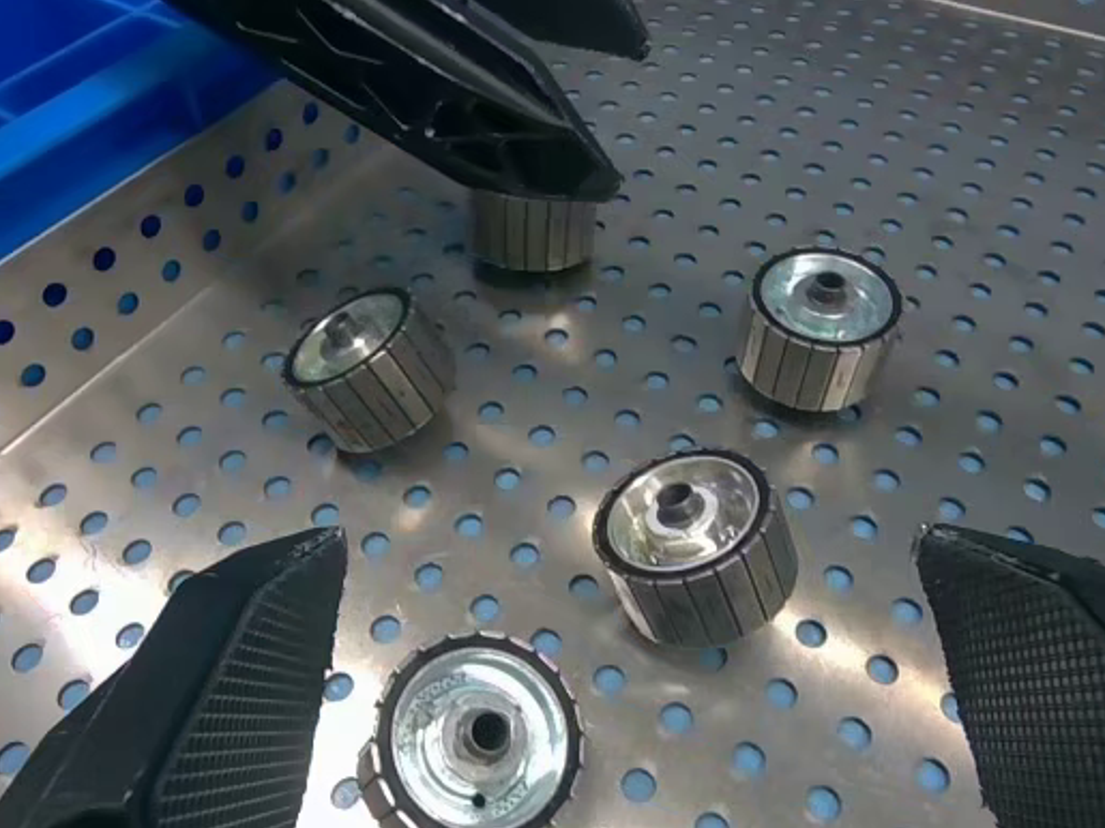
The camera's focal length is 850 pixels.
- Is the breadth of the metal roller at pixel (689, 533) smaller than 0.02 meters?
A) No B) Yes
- A)
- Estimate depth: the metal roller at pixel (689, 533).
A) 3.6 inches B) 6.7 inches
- B)
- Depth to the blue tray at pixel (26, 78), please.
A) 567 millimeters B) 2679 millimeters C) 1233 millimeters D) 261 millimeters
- D)
